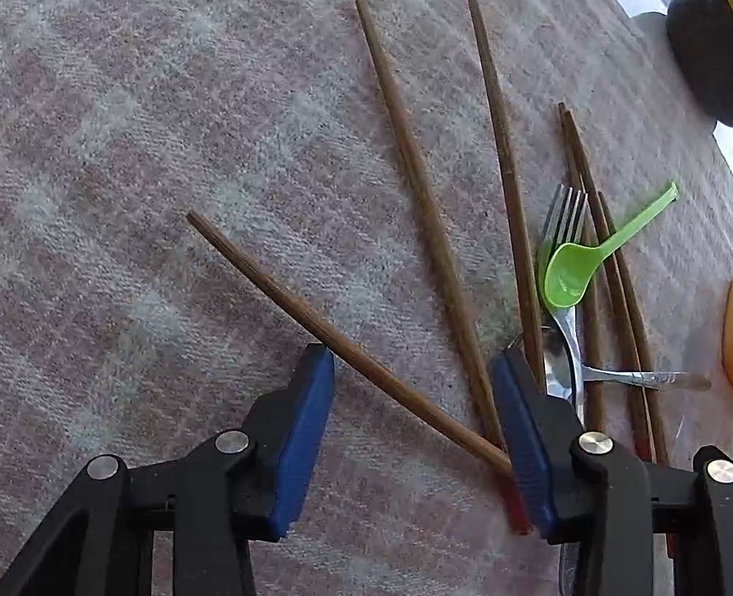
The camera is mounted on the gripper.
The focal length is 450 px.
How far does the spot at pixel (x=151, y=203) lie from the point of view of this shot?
The spot at pixel (x=151, y=203) sits about 0.11 m away.

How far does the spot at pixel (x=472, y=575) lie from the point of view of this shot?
The spot at pixel (x=472, y=575) sits about 0.15 m away.

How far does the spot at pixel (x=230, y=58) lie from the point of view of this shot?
The spot at pixel (x=230, y=58) sits about 0.12 m away.

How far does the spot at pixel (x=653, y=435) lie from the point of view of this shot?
The spot at pixel (x=653, y=435) sits about 0.19 m away.

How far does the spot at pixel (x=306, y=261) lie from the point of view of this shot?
The spot at pixel (x=306, y=261) sits about 0.13 m away.

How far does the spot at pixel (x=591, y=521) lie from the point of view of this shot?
The spot at pixel (x=591, y=521) sits about 0.06 m away.

